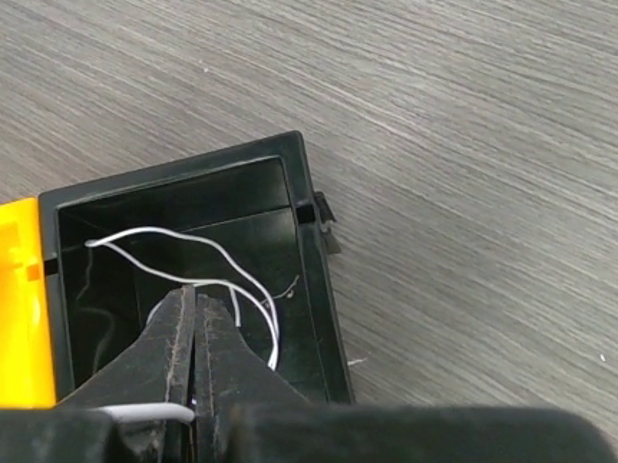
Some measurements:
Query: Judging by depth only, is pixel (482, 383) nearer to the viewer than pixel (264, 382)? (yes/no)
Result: No.
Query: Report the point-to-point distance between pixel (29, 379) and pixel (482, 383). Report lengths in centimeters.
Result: 23.4
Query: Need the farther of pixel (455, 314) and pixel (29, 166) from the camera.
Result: pixel (29, 166)
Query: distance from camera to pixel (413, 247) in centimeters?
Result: 31.3
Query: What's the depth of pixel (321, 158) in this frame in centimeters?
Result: 32.8
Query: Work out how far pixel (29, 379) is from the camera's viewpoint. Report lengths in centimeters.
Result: 32.3
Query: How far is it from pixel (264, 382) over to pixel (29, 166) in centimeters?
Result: 31.4
